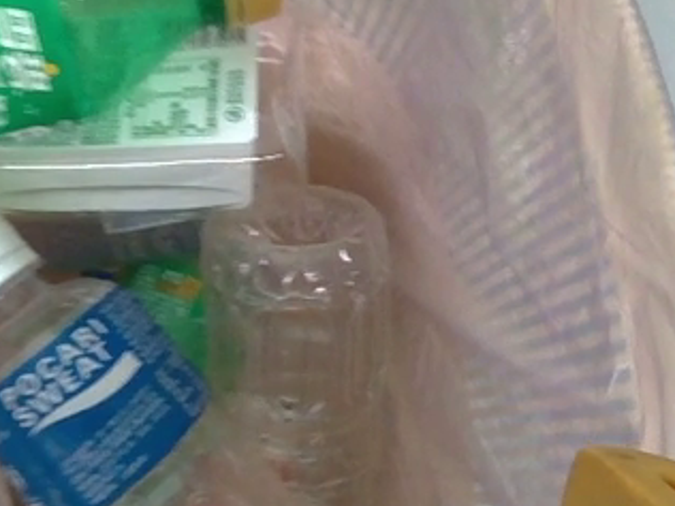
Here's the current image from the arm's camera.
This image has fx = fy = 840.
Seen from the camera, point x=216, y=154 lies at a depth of 241 millimetres.
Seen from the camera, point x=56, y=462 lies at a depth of 228 millimetres.
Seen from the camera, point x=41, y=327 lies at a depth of 235 millimetres.
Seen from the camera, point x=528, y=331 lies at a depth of 206 millimetres.
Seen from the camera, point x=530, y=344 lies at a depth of 207 millimetres.
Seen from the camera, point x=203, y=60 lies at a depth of 243 millimetres.
